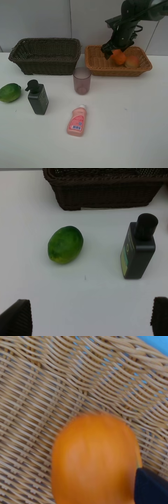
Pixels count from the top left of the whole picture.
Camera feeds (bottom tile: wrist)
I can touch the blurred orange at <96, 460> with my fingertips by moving 0.02 m right, 0.00 m up and 0.02 m forward.
